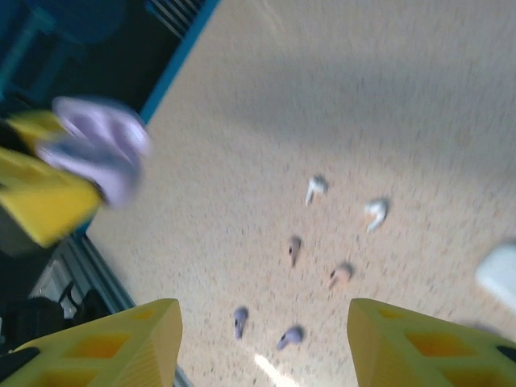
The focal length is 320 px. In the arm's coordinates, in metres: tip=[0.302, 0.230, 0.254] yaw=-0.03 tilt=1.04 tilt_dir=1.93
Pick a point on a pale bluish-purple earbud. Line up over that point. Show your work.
Pale bluish-purple earbud: pixel (240, 314)
Going straight down, the gripper lands at: (413, 338)
Gap right in the picture ≈ -0.188 m
Gap up in the picture ≈ 0.031 m
Picture right, in the arm's axes = (cos(yaw), sin(yaw)) = (cos(-0.03), sin(-0.03)) = (1.000, -0.030)
Picture up, in the arm's axes = (-sin(yaw), cos(yaw)) = (0.030, 1.000)
Move = gap right * picture right + gap up * picture up = -0.188 * (1.000, -0.030) + 0.031 * (0.030, 1.000) = (-0.187, 0.037) m
Target = tip + move = (0.302, 0.230) + (-0.187, 0.037) = (0.115, 0.267) m
Length of the move = sqrt((-0.187)^2 + 0.037^2) = 0.191 m
Lined up to begin with (within 0.02 m)? 0.191 >= 0.02, so no
